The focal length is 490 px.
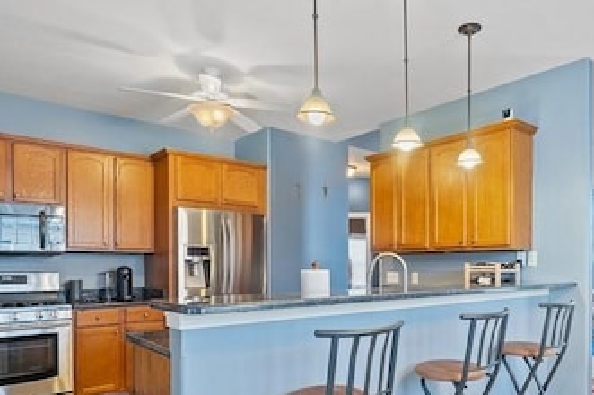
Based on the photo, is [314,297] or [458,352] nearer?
[314,297]

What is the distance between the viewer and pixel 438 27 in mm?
3237

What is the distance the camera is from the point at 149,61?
12.9ft

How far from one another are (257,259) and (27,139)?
2279 mm

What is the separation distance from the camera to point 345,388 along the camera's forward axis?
195 cm

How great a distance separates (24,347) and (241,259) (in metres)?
2.00

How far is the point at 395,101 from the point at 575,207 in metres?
1.88

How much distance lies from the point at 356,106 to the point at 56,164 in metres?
2.77

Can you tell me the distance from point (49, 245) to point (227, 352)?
330 cm

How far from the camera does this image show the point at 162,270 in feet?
16.1

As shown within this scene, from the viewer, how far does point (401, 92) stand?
4.36 m

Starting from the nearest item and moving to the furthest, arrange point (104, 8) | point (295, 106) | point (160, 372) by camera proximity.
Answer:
point (160, 372) < point (104, 8) < point (295, 106)

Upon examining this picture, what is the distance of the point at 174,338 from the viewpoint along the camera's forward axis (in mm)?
1808

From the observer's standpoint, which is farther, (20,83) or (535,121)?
(20,83)

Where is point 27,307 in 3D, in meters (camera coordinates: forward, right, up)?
(4.07, -2.10, -0.91)

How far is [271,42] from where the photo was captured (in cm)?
357

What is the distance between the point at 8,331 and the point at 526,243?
13.5 ft

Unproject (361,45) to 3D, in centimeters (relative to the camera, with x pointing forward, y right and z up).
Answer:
(356, 48, 103)

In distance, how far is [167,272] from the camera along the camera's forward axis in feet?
15.8

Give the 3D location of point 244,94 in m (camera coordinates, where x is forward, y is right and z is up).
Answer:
(4.56, -0.42, 0.87)

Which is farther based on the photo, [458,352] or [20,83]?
[20,83]

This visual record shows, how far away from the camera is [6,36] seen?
3.70m

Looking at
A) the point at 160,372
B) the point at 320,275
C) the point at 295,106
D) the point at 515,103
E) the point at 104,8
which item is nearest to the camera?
the point at 160,372
